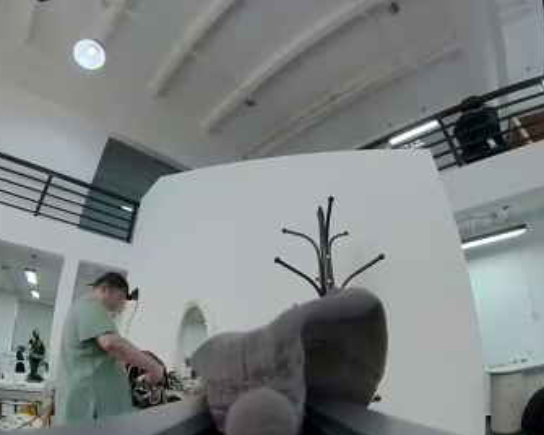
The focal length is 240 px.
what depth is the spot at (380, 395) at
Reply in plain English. The spot at (380, 395) lies at roughly 732 millimetres from the camera.
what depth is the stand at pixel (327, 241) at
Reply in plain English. The stand at pixel (327, 241) lies at roughly 904 millimetres from the camera.
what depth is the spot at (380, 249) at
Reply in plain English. The spot at (380, 249) lies at roughly 1019 millimetres from the camera.
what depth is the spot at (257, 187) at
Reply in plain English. The spot at (257, 187) lies at roughly 1861 millimetres from the camera.
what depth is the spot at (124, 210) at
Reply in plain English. The spot at (124, 210) lies at roughly 4079 millimetres from the camera.
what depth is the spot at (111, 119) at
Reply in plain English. The spot at (111, 119) lies at roughly 4754 millimetres from the camera.
